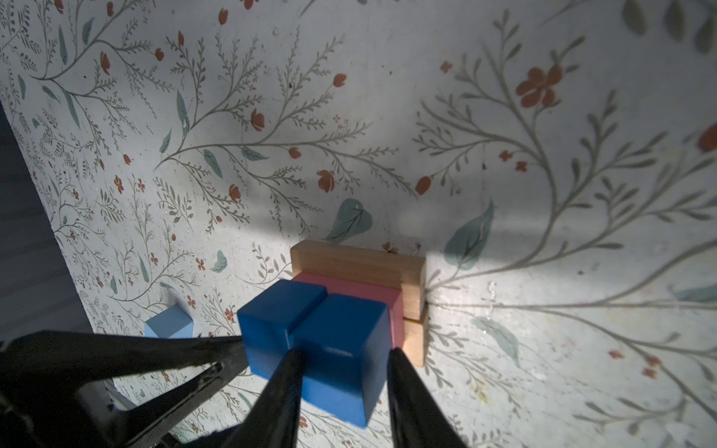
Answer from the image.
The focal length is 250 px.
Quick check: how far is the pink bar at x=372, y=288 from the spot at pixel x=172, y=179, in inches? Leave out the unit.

7.5

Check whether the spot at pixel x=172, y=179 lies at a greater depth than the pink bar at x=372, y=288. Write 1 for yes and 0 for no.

1

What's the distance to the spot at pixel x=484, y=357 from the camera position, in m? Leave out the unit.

0.124

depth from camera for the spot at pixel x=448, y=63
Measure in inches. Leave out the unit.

3.9

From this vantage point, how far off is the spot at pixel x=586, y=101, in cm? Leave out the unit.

8.3

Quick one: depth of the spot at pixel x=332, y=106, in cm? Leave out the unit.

12.6

